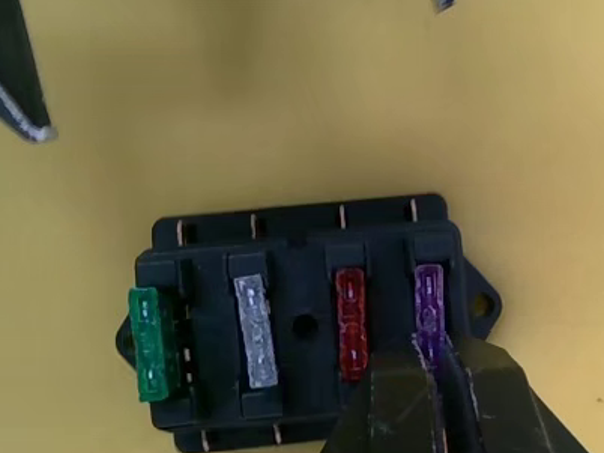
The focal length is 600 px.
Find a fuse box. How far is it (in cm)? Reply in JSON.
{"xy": [269, 306], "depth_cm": 11.5}
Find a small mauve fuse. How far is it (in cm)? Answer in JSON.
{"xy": [350, 280], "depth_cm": 11.0}
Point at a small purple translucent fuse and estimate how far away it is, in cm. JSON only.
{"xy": [430, 276], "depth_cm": 10.8}
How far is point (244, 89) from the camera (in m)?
0.137
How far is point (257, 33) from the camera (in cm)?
13.7
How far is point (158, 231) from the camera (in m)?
0.127
